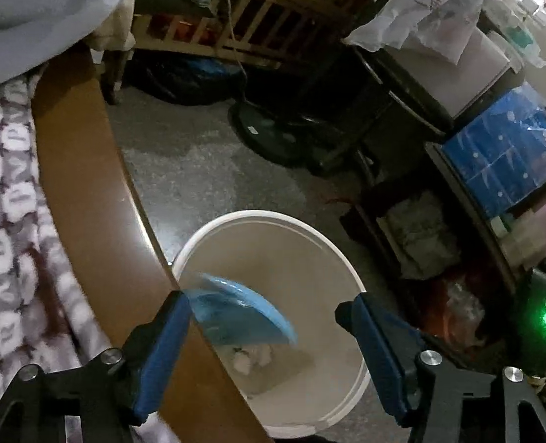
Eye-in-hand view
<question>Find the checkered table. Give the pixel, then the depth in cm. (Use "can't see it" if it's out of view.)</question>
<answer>can't see it</answer>
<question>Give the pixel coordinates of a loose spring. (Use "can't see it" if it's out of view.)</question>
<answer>can't see it</answer>
<question>Find the real distance, not the image one, between the wooden bed rail at pixel (92, 179) and the spot at (358, 38). (Unit: cm) Tell me briefly. (Use "can't see it" if it's out of view.)</question>
<answer>approx 82.2 cm</answer>
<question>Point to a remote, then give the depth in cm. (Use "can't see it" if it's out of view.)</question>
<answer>can't see it</answer>
